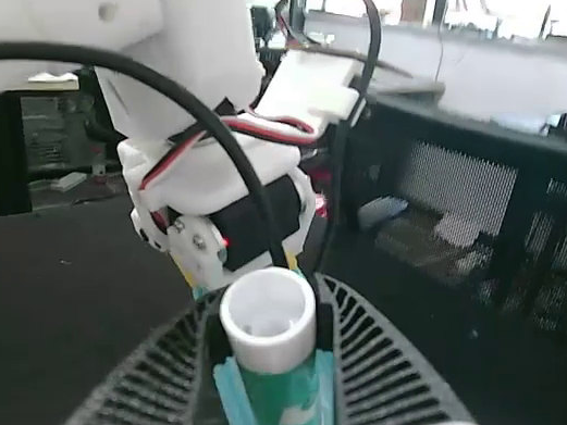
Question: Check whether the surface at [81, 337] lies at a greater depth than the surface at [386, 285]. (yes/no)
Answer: No

